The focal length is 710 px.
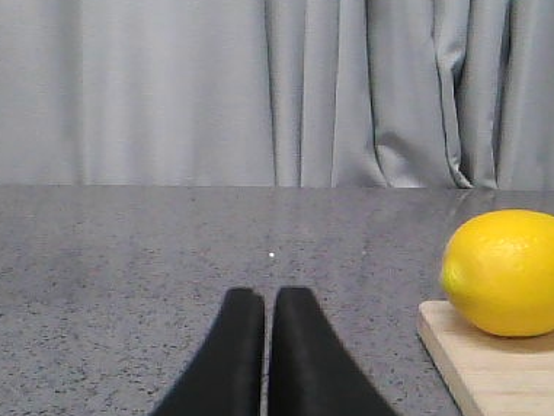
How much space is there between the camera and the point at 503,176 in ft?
2.505

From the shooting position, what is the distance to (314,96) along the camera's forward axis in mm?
718

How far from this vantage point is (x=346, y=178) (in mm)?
747

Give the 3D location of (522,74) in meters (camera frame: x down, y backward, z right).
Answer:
(-0.136, -0.726, 0.250)

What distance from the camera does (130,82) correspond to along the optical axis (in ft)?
2.367

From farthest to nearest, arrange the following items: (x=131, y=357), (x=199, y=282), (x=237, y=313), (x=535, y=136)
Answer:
(x=535, y=136) → (x=199, y=282) → (x=131, y=357) → (x=237, y=313)

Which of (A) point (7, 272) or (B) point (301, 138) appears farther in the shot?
(B) point (301, 138)

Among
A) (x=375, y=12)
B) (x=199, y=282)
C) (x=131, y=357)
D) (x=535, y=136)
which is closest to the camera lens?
(x=131, y=357)

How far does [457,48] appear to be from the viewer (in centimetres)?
69.7

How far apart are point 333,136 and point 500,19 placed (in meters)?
0.201

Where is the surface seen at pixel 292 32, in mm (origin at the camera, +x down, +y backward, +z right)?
(-177, -713, 16)

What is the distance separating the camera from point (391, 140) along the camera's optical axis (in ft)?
2.452

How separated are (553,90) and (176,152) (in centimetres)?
39.8

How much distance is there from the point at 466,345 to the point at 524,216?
0.075 metres

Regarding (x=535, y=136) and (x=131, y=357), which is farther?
(x=535, y=136)

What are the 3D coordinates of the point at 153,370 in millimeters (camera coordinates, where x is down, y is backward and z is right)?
(83, -384, -64)

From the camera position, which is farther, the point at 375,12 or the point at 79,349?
the point at 375,12

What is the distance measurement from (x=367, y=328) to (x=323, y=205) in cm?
25.2

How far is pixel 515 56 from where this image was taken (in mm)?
726

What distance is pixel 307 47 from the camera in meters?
0.703

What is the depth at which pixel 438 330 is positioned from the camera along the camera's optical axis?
39.5cm

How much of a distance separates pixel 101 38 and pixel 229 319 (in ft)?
2.179

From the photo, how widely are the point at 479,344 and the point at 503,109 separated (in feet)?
1.389
